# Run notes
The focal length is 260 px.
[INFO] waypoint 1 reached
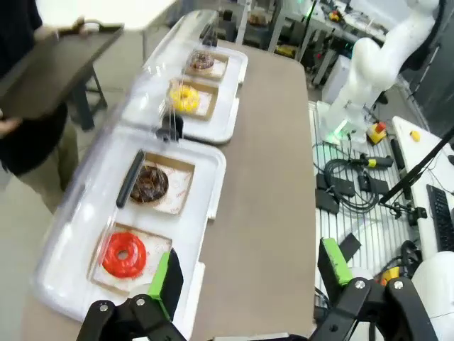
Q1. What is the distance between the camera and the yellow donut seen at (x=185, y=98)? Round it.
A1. around 27 inches

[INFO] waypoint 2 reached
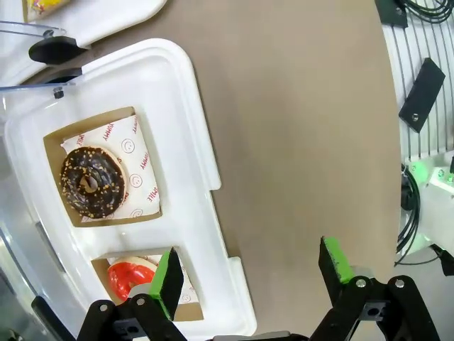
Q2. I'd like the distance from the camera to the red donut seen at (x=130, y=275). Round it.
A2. around 13 inches

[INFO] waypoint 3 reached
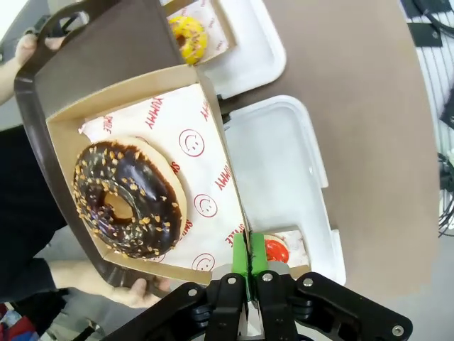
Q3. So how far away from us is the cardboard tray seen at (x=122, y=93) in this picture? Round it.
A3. around 6 inches

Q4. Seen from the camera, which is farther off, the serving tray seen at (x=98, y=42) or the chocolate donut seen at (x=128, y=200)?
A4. the serving tray

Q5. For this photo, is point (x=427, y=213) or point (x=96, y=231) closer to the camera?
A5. point (x=96, y=231)

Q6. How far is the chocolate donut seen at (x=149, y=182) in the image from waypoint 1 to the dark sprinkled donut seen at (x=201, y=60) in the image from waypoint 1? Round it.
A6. around 19 inches

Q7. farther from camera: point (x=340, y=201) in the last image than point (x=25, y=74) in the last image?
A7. yes

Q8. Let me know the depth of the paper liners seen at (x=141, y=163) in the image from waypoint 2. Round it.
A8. around 12 inches

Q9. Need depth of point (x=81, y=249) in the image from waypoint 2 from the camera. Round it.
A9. around 14 inches

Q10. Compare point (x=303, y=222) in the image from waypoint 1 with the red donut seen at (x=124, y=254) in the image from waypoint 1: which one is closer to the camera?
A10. the red donut seen at (x=124, y=254) in the image from waypoint 1

